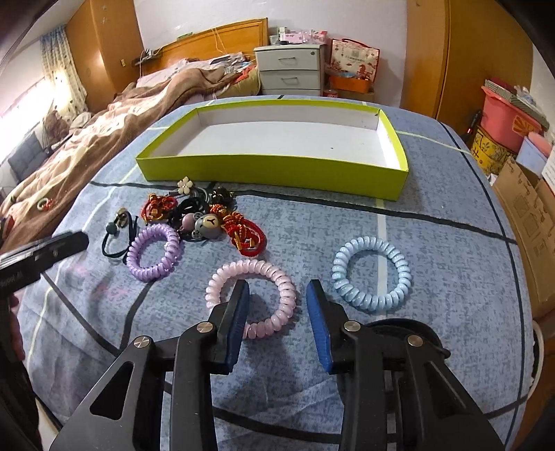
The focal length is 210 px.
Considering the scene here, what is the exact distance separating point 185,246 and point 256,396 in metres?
0.116

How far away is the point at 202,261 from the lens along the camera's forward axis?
0.144m

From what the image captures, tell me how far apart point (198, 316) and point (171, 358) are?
0.058 metres

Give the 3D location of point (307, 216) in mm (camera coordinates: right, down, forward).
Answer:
(23, -13, 160)

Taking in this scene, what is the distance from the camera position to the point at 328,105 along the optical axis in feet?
0.788

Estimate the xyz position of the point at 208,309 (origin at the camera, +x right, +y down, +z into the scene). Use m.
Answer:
(-0.042, 0.047, 0.122)

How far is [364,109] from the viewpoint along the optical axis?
229 mm

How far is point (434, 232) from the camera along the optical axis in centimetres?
13.9

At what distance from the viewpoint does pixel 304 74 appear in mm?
1015

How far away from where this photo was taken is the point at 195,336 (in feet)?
0.228

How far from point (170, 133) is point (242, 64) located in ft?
4.605

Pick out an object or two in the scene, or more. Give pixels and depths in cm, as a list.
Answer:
- shallow lime-green cardboard box (271,172): 17.3 cm

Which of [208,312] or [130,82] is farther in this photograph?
[130,82]

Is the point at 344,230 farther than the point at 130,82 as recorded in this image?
No

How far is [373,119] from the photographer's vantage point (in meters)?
0.234

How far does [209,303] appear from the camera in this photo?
12.1 centimetres

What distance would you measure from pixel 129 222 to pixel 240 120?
0.703 feet

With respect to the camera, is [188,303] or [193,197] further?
[193,197]
